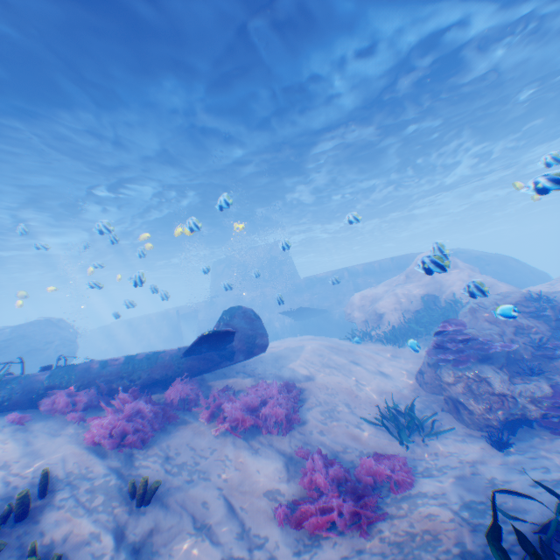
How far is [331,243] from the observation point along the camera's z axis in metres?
45.0

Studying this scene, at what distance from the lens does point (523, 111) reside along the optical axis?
16.0m

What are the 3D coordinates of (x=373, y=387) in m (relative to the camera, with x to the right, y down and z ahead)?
(3.29, 3.79, 9.90)

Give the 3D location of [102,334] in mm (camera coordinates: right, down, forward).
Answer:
(-20062, 6192, 31703)

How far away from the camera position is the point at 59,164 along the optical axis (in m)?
13.8

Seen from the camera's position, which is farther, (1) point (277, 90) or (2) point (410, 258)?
(2) point (410, 258)

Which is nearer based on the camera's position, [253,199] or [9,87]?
[9,87]

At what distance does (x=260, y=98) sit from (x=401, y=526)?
45.4ft

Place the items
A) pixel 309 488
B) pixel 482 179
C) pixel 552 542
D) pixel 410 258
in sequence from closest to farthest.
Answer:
pixel 552 542, pixel 309 488, pixel 410 258, pixel 482 179

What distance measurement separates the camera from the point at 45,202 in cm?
1712

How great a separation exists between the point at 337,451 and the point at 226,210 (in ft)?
65.5

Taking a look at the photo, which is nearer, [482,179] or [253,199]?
[253,199]

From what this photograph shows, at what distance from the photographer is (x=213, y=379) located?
927 cm

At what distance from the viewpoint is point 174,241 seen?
2977cm

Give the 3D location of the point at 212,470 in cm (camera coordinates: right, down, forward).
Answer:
(-148, 414, 610)

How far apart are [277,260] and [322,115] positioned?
1670 cm

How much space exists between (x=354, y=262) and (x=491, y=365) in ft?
229

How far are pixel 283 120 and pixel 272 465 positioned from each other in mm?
13659

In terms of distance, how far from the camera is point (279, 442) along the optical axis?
288 inches

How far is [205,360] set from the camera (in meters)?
8.85

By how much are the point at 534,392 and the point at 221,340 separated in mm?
8019

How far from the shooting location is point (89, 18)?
303 inches

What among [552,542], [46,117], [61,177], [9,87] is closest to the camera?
[552,542]
